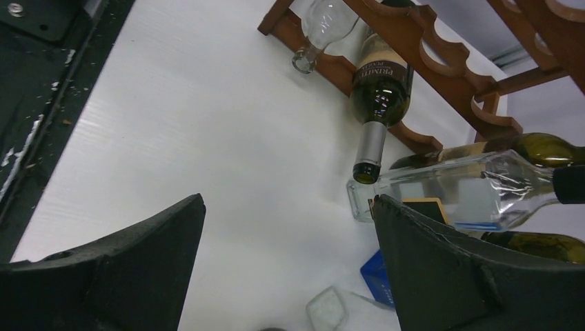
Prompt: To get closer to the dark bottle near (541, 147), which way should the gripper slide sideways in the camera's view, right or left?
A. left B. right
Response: B. right

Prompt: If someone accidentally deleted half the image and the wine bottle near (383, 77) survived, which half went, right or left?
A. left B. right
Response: A. left

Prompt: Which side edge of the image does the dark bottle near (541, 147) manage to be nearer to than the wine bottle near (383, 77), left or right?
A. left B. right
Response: B. right

